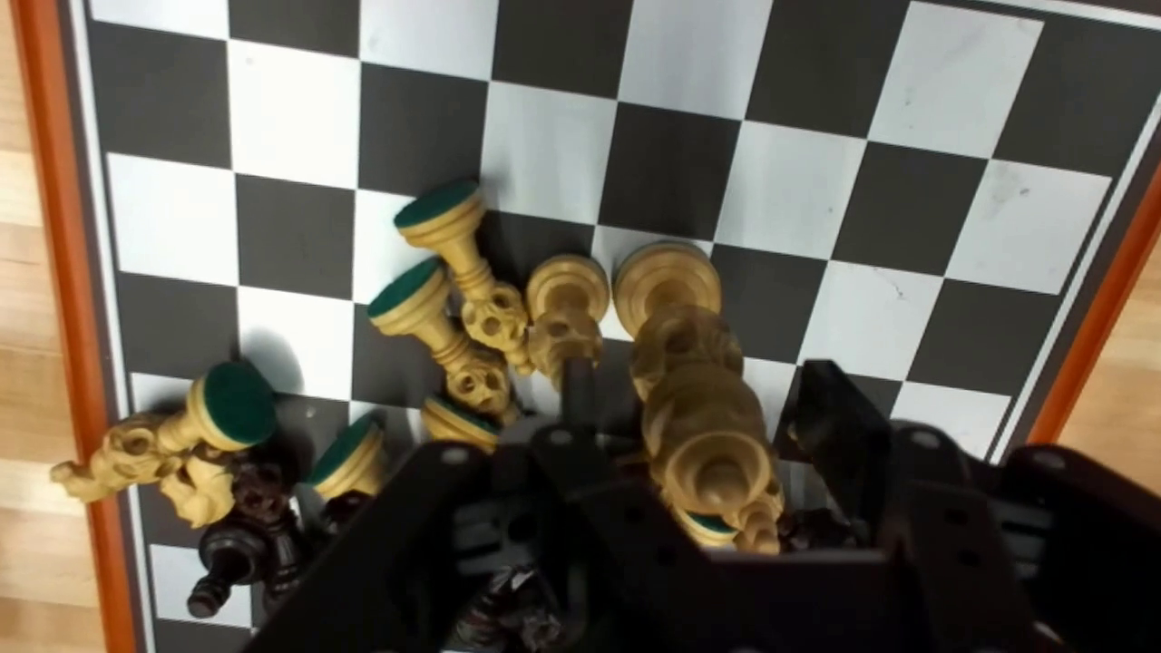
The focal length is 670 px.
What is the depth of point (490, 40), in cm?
20.0
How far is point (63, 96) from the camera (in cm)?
21.0
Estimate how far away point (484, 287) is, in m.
0.21
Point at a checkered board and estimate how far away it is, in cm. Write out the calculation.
Location: (892, 148)
Edges: (93, 230), (1124, 230)
Size in the image = 1124 - 93 = 1031 px
Real size ≈ 34.2 cm
Depth = focal length * real size / size in the image = 670 * 34.2 / 1031 = 22.2 cm
